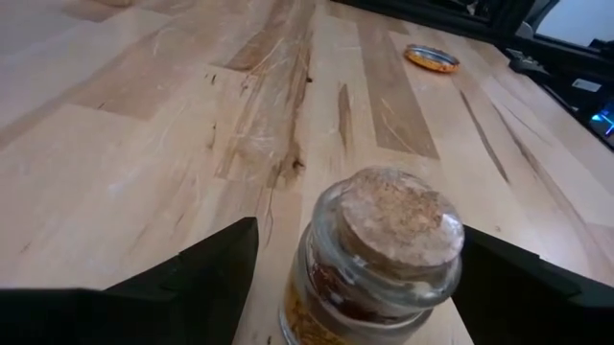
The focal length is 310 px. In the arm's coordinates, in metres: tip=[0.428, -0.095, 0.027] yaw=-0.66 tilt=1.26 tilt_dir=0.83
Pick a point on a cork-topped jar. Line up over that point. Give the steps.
Cork-topped jar: pixel (385, 254)
Going straight down, the gripper lands at: (320, 270)
Error right in the picture ≈ 0.000 m
Error up in the picture ≈ -0.031 m, ignoring height (the point only appears above the landing spot because of the viewpoint)
Picture right, in the arm's axes = (cos(yaw), sin(yaw)) = (cos(-0.66), sin(-0.66)) = (0.790, -0.613)
Picture up, in the arm's axes = (-sin(yaw), cos(yaw)) = (0.613, 0.790)
Move = error right * picture right + error up * picture up = 0.000 * (0.790, -0.613) + (-0.031) * (0.613, 0.790) = (-0.019, -0.024) m
New position = tip + move = (0.428, -0.095) + (-0.019, -0.024) = (0.409, -0.119) m
Distance to move = sqrt((-0.019)^2 + (-0.024)^2) = 0.031 m
Lined up to begin with (within 0.02 m)? 0.031 >= 0.02, so no
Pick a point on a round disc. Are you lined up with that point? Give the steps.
Round disc: pixel (429, 58)
Going straight down, the gripper lands at: (320, 270)
Error right in the picture ≈ 0.119 m
Error up in the picture ≈ 0.262 m
Picture right, in the arm's axes = (cos(yaw), sin(yaw)) = (cos(-0.66), sin(-0.66)) = (0.790, -0.613)
Picture up, in the arm's axes = (-sin(yaw), cos(yaw)) = (0.613, 0.790)
Move = error right * picture right + error up * picture up = 0.119 * (0.790, -0.613) + 0.262 * (0.613, 0.790) = (0.255, 0.134) m
New position = tip + move = (0.428, -0.095) + (0.255, 0.134) = (0.683, 0.039) m
Distance to move = sqrt(0.255^2 + 0.134^2) = 0.288 m
Lined up (within 0.02 m)? 0.288 >= 0.02, so no
